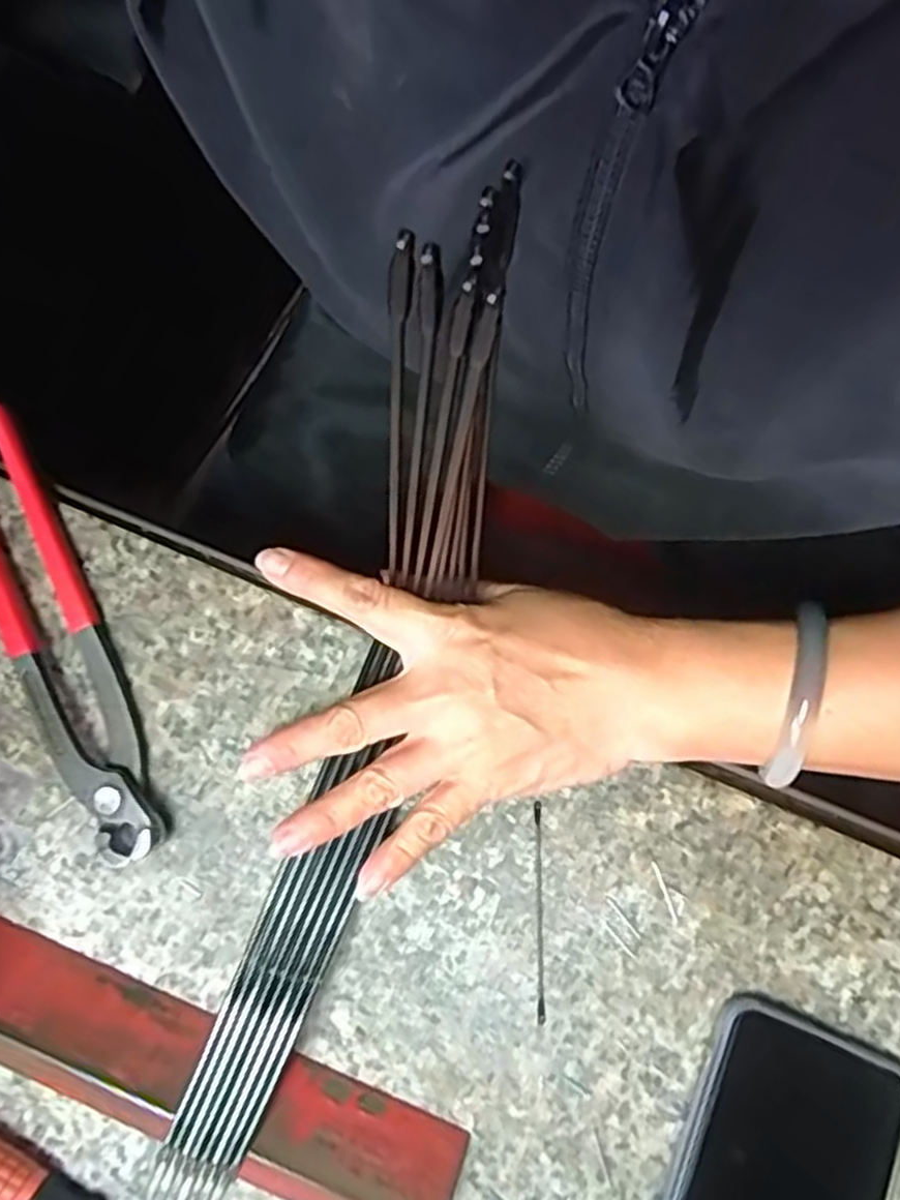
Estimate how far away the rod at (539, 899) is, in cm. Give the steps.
Edges: (536, 801), (541, 1025)
True span ≈ 8.9 cm
Span in pixels = √((541 − 536)² + (1025 − 801)²) = 224 px
Focal length ≈ 810 px
Depth = focal length × true span ÷ span in pixels = 810 × 8.9 ÷ 224 = 32.2 cm
